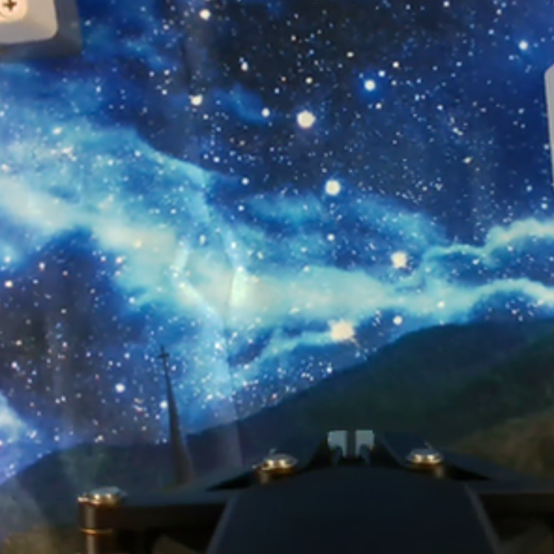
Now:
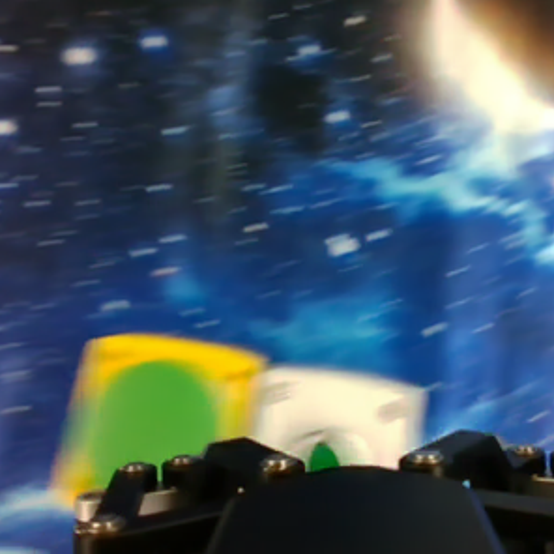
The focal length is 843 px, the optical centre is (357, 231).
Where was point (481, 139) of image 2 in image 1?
out of view
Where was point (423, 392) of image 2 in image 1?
out of view
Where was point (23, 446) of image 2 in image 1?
[480, 192]
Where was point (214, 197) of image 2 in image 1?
out of view
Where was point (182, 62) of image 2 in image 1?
out of view
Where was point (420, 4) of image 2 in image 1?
out of view
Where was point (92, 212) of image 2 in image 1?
out of view
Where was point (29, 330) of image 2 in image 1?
[453, 89]
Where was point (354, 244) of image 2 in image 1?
out of view
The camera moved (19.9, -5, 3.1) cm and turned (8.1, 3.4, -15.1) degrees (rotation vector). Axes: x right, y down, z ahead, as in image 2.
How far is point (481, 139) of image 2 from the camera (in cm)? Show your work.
Match in image 1: out of view, so can't triangulate
Estimated depth ~ 45.5 cm
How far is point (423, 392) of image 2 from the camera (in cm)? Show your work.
Match in image 1: out of view, so can't triangulate
Estimated depth ~ 43.9 cm
